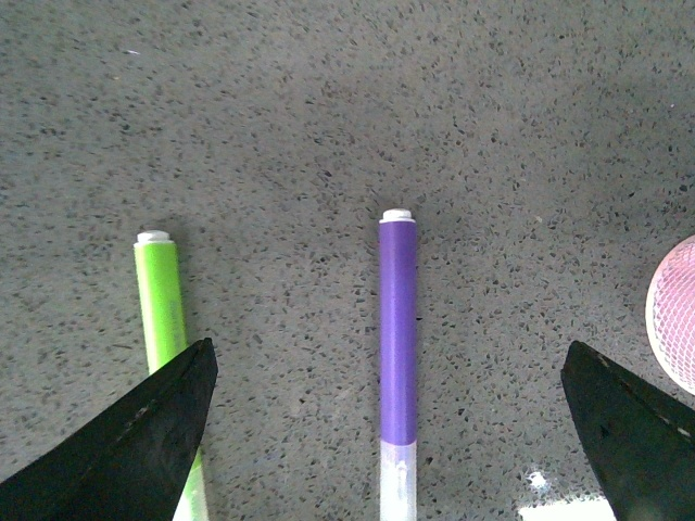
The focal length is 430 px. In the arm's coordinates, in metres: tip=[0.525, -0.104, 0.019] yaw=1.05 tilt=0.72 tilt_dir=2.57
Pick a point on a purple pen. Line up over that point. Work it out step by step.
Purple pen: at (400, 346)
Going straight down, the gripper lands at: (353, 354)
Offset right in the picture ≈ 0.018 m
Offset up in the picture ≈ 0.003 m
Picture right, in the arm's axes = (cos(yaw), sin(yaw)) = (cos(1.05), sin(1.05)) = (0.498, 0.867)
Picture up, in the arm's axes = (-sin(yaw), cos(yaw)) = (-0.867, 0.498)
Move = offset right · picture right + offset up · picture up = 0.018 · (0.498, 0.867) + 0.003 · (-0.867, 0.498) = (0.006, 0.017) m
New position = tip + move = (0.525, -0.104) + (0.006, 0.017) = (0.531, -0.087) m
Length of the move = √(0.006² + 0.017²) = 0.018 m
Lined up to begin with (within 0.02 m)? 0.018 < 0.02, so yes
